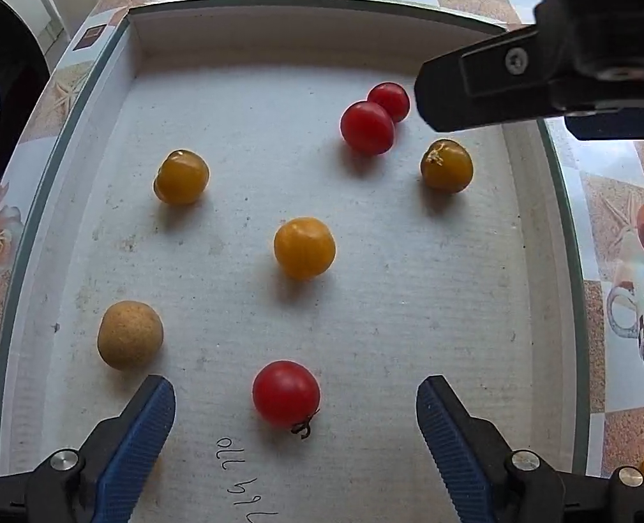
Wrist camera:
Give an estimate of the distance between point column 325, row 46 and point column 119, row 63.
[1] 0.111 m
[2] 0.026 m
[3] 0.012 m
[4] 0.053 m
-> 1
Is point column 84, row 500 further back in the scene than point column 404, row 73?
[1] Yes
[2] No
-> 2
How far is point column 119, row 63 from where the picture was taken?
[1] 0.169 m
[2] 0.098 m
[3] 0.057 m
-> 1
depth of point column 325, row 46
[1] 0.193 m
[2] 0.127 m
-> 1
